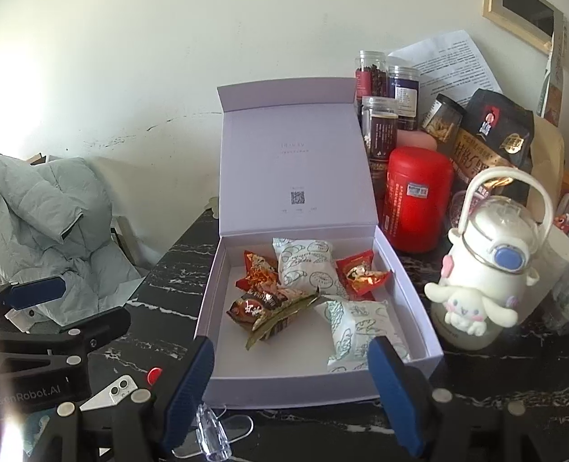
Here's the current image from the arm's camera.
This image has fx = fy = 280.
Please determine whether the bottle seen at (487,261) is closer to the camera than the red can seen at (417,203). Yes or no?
Yes.

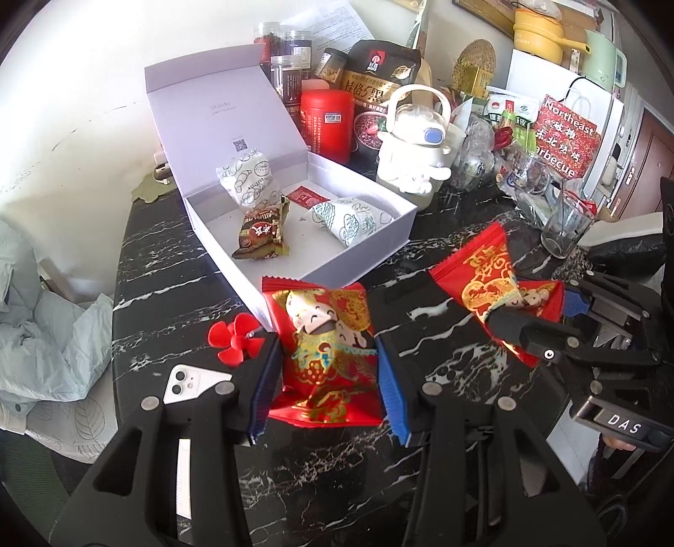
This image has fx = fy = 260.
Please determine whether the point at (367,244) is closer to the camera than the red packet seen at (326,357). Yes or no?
No.

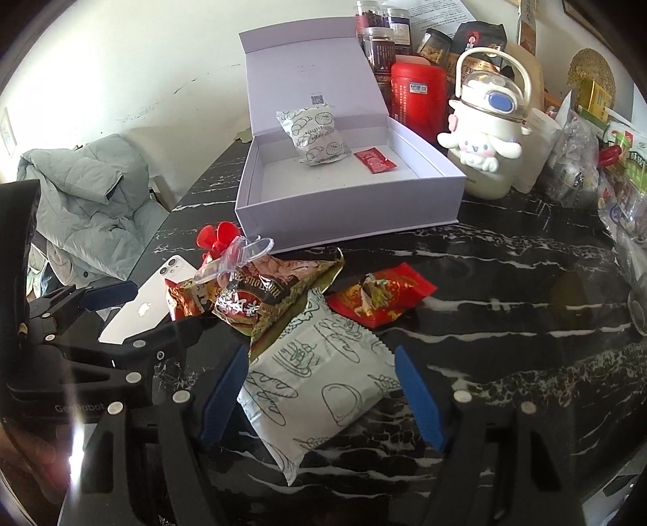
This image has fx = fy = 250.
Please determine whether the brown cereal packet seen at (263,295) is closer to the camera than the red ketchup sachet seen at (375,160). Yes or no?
Yes.

